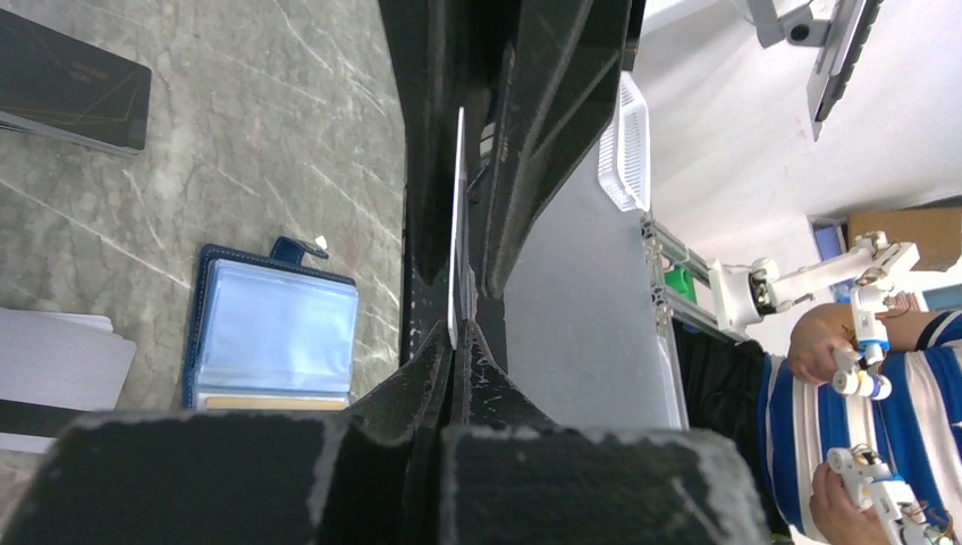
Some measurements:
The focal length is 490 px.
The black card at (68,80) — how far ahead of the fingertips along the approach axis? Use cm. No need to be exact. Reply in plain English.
Depth-wise, along the approach, the black card at (68,80) lies in front of the fingers by 15 cm.
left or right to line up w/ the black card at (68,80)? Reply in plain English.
Relative to the gripper, the black card at (68,80) is on the left.
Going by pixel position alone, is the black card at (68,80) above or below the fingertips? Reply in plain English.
In the camera image, the black card at (68,80) is above the fingertips.
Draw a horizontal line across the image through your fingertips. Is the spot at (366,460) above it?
No.
